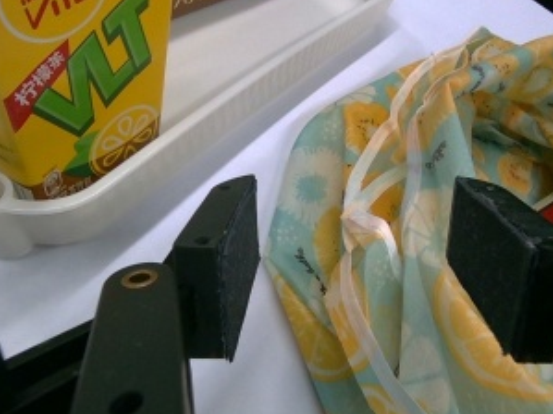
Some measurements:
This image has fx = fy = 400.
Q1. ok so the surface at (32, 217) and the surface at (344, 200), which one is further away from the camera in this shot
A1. surface at (344, 200)

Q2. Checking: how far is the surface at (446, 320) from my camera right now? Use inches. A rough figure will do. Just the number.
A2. 5

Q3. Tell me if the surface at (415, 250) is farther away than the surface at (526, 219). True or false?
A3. True.

